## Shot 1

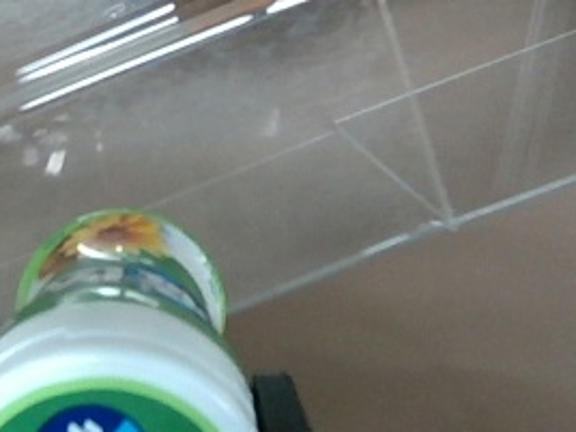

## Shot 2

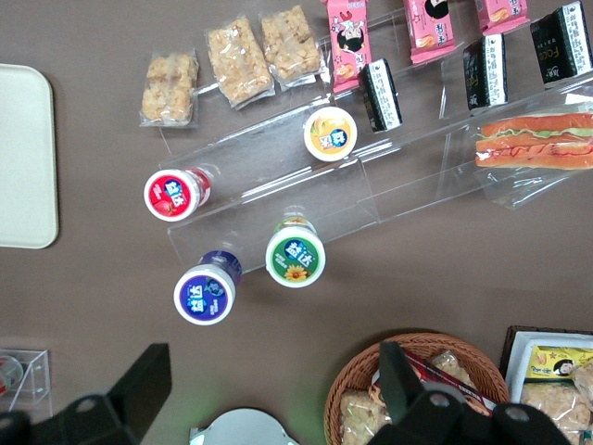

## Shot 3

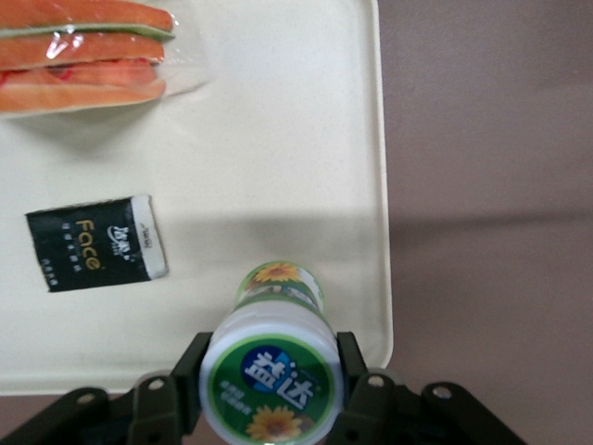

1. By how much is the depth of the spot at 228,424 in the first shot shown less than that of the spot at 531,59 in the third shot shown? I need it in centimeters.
7.4 cm
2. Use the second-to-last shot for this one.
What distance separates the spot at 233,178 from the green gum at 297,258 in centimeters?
about 25.5 cm
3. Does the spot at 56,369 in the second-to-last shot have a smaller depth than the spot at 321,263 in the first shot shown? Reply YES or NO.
NO
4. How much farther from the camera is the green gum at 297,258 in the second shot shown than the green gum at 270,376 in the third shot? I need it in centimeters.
19.9 cm
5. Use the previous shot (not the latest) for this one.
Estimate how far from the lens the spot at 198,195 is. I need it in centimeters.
about 38.7 cm
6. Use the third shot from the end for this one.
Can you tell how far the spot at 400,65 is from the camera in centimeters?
about 22.7 cm
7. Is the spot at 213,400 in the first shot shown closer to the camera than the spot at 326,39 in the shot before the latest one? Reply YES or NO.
YES
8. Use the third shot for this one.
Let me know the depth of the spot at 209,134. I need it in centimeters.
about 22.6 cm
